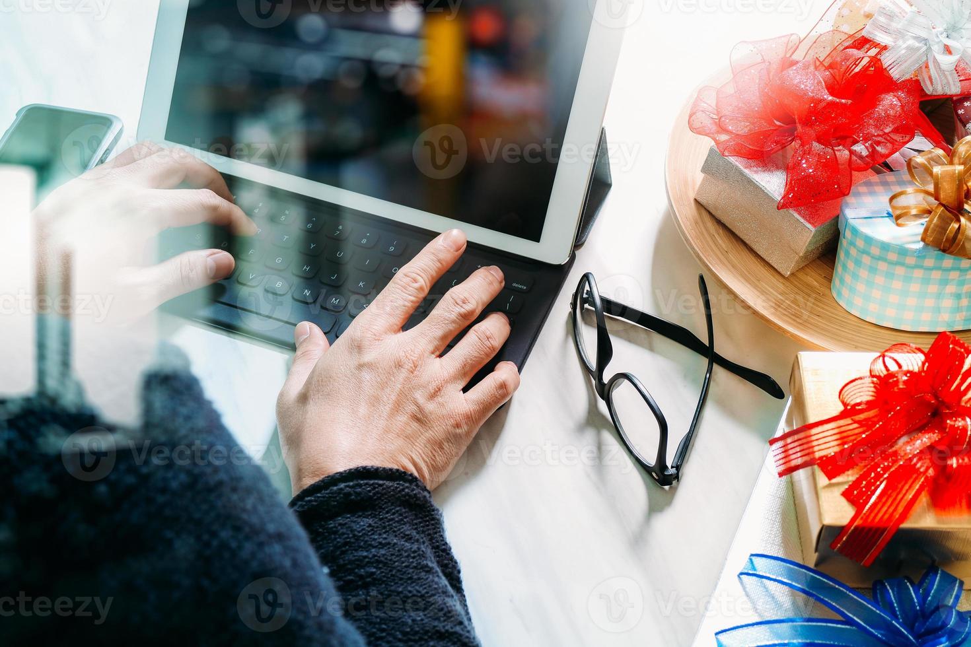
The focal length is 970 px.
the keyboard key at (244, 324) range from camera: 0.65 m.
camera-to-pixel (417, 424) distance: 0.59 m.
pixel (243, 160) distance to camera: 0.71 m.
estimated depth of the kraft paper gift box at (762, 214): 0.62 m.
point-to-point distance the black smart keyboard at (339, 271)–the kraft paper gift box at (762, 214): 0.28 m.
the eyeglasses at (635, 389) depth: 0.62 m.
